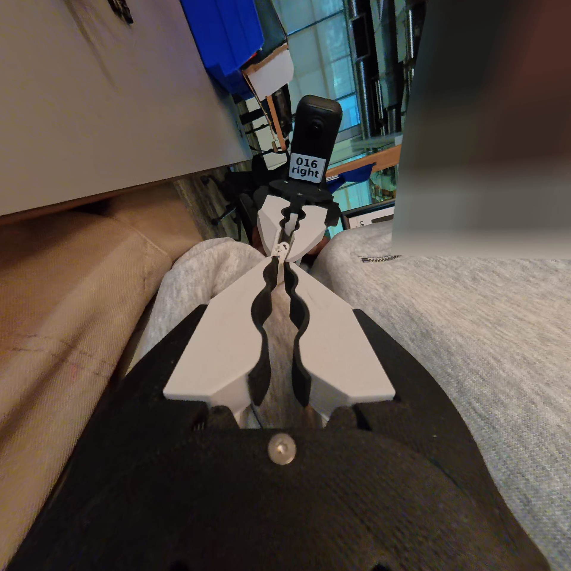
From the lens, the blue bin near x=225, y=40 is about 36.6 cm away.
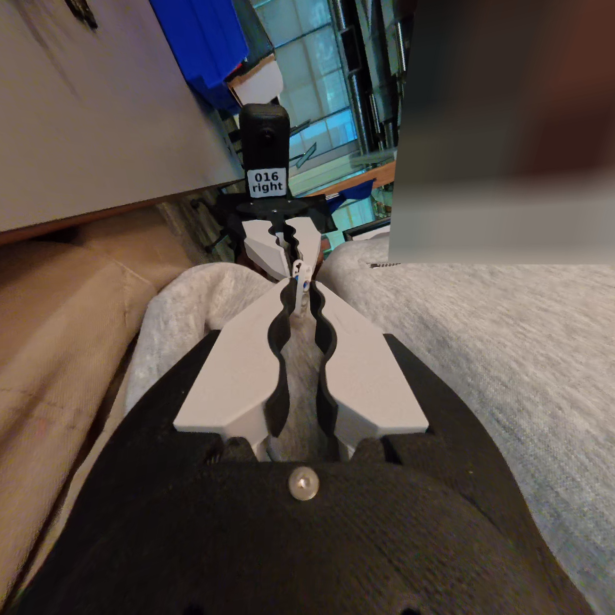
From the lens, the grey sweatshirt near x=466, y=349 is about 11.4 cm away.
